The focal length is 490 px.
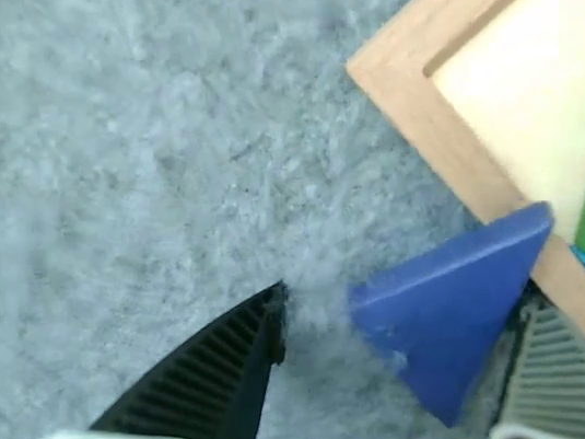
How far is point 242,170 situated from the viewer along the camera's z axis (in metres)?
0.105

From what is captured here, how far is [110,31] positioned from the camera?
95mm

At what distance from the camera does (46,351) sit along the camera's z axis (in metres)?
0.127

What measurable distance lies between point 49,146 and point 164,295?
0.134ft

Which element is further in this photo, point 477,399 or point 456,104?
point 477,399

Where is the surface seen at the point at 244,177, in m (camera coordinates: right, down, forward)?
(-0.010, -0.009, 0.105)

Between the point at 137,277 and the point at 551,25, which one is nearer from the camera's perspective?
the point at 551,25

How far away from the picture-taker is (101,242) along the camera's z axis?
0.114 m

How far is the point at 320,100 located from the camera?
9.7 centimetres

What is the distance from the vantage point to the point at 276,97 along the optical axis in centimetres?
9.8

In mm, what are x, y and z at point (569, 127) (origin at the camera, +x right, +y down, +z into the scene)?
(54, -18, 95)

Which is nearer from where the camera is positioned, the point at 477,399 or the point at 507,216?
the point at 507,216

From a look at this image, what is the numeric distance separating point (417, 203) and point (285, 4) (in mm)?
47

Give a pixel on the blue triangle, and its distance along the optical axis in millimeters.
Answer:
(456, 305), 103 millimeters

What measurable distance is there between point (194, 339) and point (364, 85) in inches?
2.37

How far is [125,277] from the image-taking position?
0.117 metres

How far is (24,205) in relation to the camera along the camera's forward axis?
0.111m

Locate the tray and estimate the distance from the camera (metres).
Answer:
(456, 141), 0.097 metres

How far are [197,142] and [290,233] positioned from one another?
2.8 centimetres
